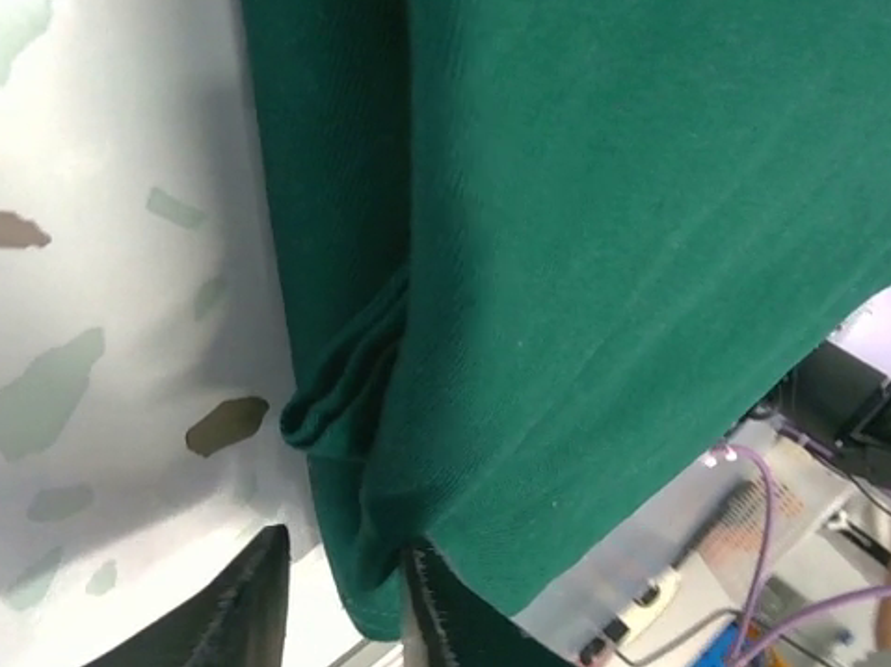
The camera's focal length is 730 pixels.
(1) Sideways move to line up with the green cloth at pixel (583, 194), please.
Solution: My estimate is 4.3cm right.
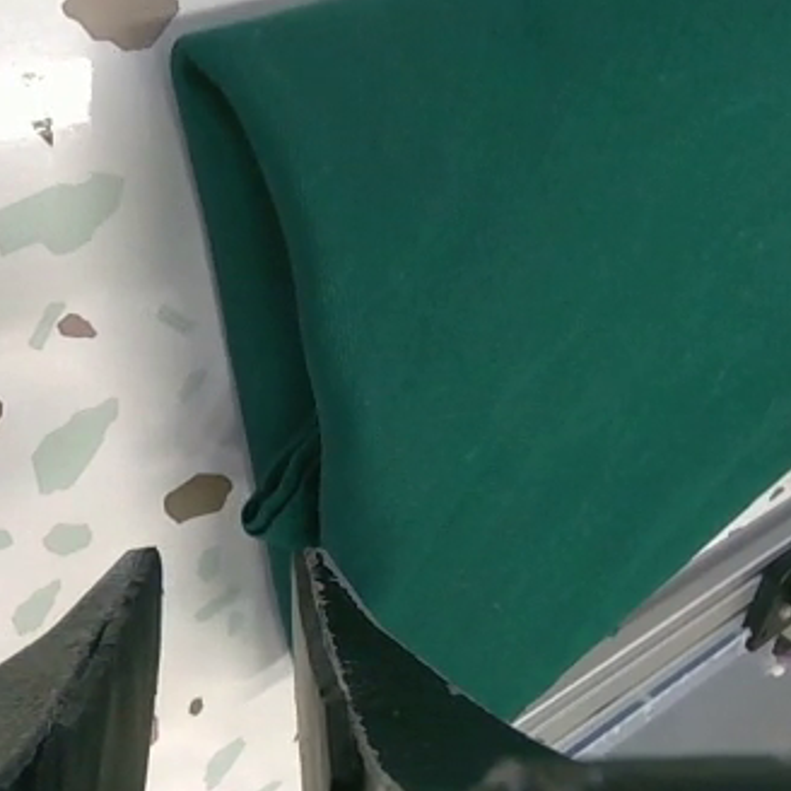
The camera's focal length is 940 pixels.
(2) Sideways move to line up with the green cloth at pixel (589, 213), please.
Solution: My estimate is 7.3cm right.
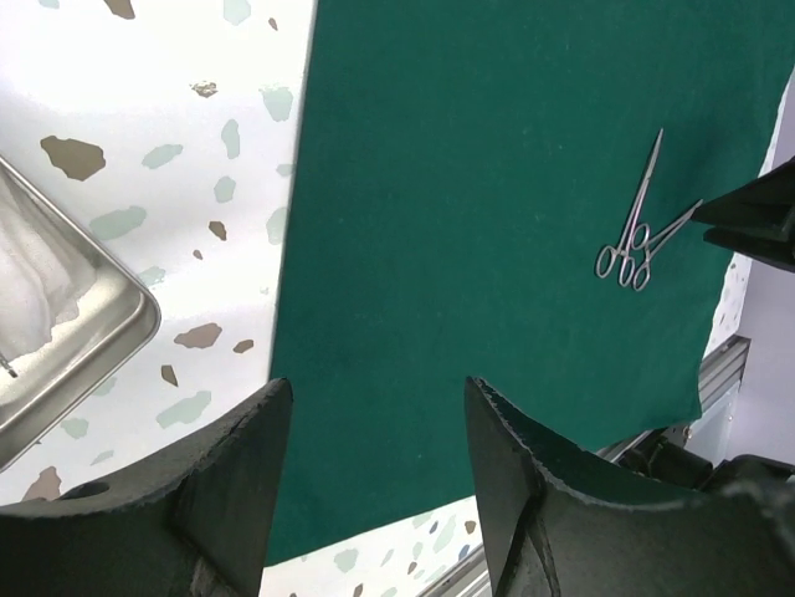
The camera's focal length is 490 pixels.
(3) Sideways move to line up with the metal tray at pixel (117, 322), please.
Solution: My estimate is 11.2cm left.
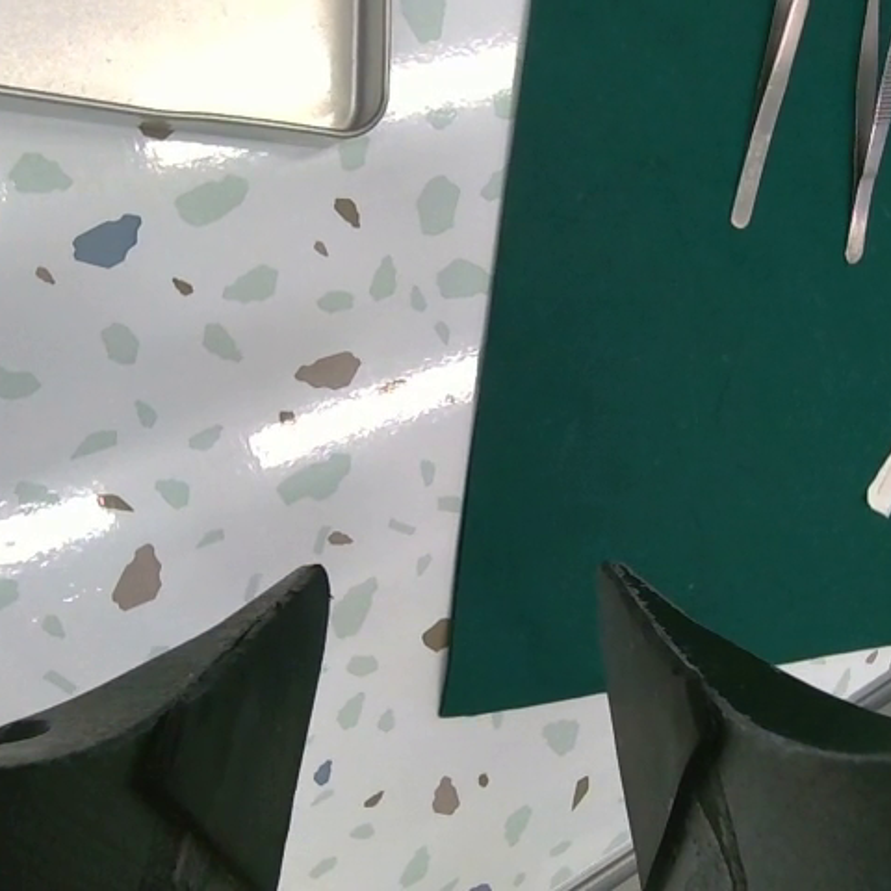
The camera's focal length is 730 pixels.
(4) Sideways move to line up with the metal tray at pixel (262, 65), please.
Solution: My estimate is 5.9cm left.
